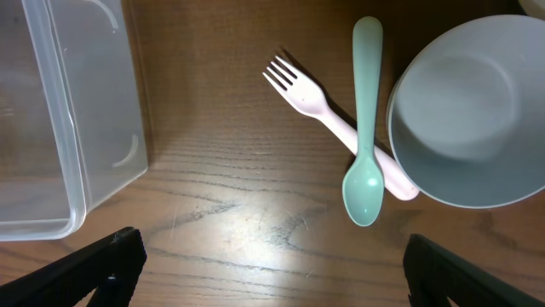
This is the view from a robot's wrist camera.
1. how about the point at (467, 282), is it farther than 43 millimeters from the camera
yes
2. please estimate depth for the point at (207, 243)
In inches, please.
10.5
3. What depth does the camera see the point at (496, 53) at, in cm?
19.3
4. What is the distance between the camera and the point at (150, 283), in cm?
28.4
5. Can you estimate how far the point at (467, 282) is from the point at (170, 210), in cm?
24.4
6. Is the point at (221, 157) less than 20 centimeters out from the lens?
no
